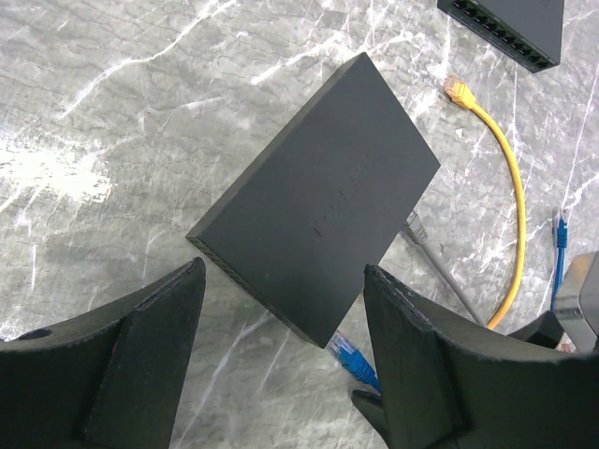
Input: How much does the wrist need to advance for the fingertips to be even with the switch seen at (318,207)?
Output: Looks like 62 mm.
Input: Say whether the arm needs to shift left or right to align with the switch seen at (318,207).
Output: right
